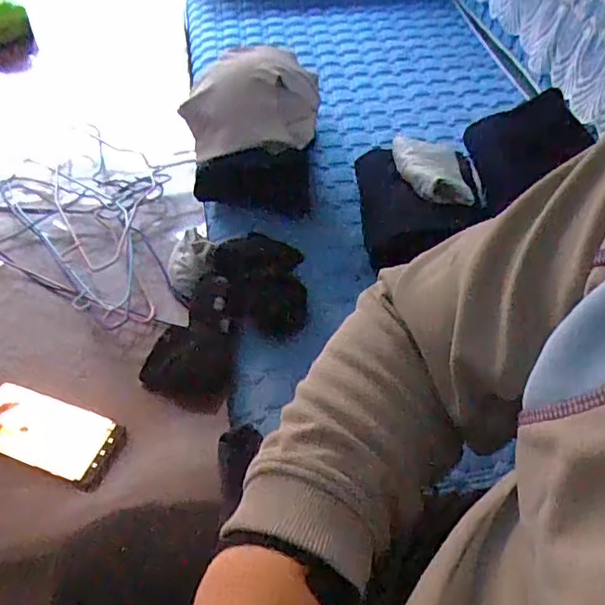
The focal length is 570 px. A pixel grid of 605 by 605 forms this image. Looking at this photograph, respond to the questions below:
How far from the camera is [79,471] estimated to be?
59.2 centimetres

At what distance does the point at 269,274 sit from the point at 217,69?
0.331 meters

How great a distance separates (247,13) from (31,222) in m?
0.765

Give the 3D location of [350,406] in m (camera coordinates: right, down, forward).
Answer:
(0.026, 0.056, 0.307)

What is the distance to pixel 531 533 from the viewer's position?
0.218 m

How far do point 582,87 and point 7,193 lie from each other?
0.923 meters

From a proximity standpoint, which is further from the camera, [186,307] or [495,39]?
[495,39]

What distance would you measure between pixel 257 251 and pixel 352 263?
0.431 feet

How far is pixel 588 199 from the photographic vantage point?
23.8 centimetres

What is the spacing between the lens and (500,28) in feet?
3.773

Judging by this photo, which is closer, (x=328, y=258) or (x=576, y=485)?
(x=576, y=485)

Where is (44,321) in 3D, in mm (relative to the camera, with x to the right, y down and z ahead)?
(-342, 25, 760)

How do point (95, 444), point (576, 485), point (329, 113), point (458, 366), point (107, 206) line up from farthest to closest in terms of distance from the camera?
point (329, 113) → point (107, 206) → point (95, 444) → point (458, 366) → point (576, 485)

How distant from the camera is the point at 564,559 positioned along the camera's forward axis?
0.631 ft

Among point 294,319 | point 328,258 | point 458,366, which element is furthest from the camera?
point 328,258

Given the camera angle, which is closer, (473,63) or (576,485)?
(576,485)

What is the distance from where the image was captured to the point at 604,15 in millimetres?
862

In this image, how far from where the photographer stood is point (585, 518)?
185mm

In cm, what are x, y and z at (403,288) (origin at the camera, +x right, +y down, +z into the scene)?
(6.0, -0.9, 34.3)

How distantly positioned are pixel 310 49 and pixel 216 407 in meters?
0.866

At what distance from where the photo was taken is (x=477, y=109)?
1.040 m

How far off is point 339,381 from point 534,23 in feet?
3.341

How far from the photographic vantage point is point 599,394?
0.186 meters
